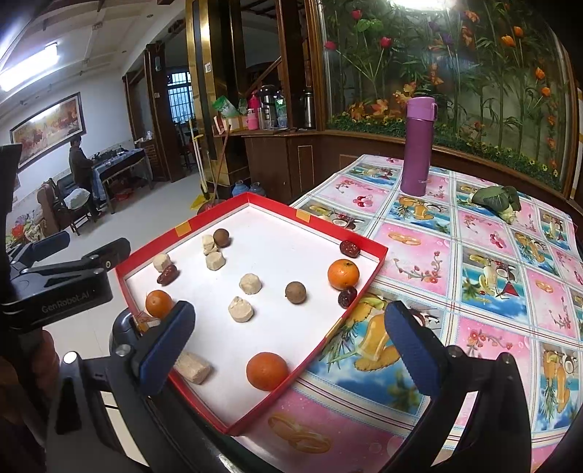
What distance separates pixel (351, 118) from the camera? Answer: It's 1268 millimetres away.
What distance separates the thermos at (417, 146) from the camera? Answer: It's 378 millimetres away.
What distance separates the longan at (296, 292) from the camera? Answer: It's 218 millimetres away.
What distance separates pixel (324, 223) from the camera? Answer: It's 308 millimetres away.
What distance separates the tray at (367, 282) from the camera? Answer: It's 216 millimetres away.
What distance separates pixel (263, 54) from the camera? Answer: It's 3714 millimetres away.
